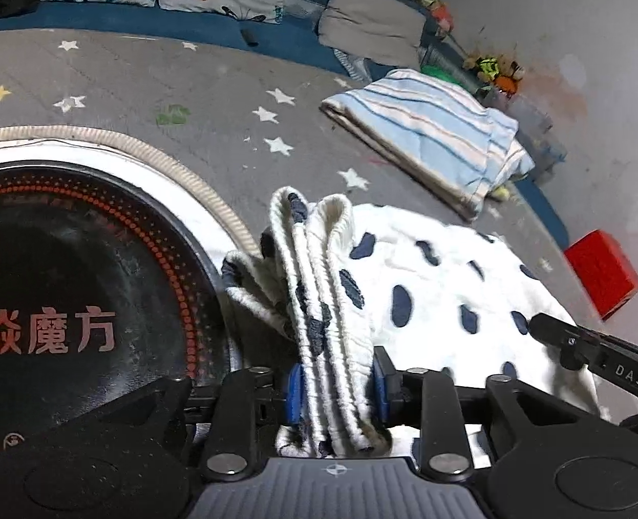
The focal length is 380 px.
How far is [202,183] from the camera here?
242 mm

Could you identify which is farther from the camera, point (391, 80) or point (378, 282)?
point (391, 80)

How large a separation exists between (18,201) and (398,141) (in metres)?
0.33

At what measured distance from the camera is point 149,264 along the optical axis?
192 millimetres

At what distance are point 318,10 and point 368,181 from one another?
1.69m

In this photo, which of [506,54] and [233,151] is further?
[506,54]

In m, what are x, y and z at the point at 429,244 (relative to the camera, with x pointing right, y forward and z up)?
(0.071, 0.236, 0.009)

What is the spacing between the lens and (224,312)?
0.19 metres

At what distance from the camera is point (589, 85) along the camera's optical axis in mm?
1275

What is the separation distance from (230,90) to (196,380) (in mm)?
271

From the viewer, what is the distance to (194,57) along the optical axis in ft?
1.12

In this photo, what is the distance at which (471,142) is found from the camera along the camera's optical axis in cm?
37.4

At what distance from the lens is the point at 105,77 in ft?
0.87

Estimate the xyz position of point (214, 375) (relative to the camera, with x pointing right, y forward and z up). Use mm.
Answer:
(-51, 173, -55)

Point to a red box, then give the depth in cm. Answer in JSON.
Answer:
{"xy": [601, 274], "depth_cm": 105.9}

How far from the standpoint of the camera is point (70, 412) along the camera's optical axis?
5.05 inches

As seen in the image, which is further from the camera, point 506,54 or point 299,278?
point 506,54

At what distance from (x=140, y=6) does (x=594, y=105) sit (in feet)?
6.33
